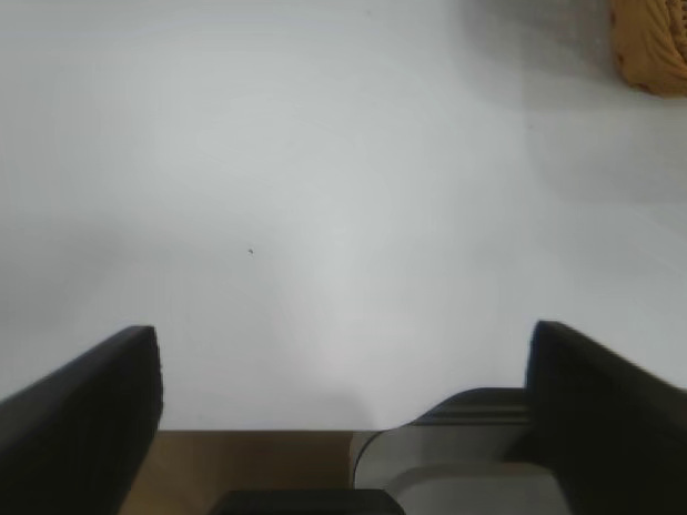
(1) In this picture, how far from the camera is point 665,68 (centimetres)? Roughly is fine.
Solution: The image puts point 665,68 at a depth of 27 centimeters.
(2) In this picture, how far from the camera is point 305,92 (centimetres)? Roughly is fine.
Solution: The image puts point 305,92 at a depth of 33 centimeters.
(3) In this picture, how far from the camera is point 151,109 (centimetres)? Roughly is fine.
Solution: The image puts point 151,109 at a depth of 32 centimeters.
